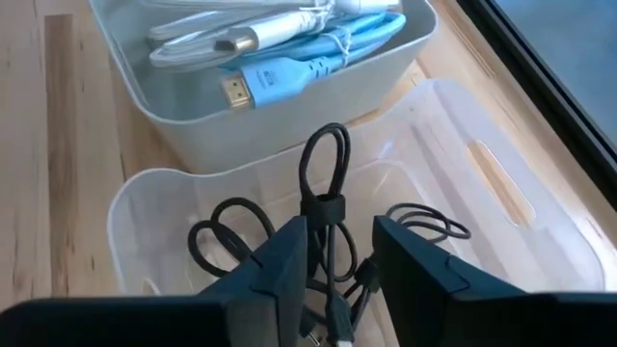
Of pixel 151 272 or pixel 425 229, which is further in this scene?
pixel 425 229

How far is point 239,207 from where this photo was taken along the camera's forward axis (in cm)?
21.4

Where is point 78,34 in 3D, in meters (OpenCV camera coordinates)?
(-0.199, -0.118, 0.261)

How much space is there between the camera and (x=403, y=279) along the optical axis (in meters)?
0.078

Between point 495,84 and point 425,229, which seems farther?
point 495,84

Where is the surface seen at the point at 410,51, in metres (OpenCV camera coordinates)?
(0.061, -0.078, 0.199)

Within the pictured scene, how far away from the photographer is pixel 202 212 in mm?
211

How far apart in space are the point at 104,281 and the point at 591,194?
0.375 m

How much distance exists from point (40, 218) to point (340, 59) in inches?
8.19

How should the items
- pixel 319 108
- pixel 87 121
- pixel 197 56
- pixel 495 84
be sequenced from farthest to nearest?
pixel 495 84 > pixel 87 121 > pixel 319 108 > pixel 197 56

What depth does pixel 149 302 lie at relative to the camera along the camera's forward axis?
1.39 inches

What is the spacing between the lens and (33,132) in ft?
0.716

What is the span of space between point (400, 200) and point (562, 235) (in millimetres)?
134

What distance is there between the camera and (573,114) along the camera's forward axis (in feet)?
0.926

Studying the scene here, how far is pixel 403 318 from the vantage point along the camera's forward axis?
0.080 metres

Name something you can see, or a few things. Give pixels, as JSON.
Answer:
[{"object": "clear bin", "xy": [463, 183]}]

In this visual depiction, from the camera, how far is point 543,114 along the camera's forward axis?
29.9 cm
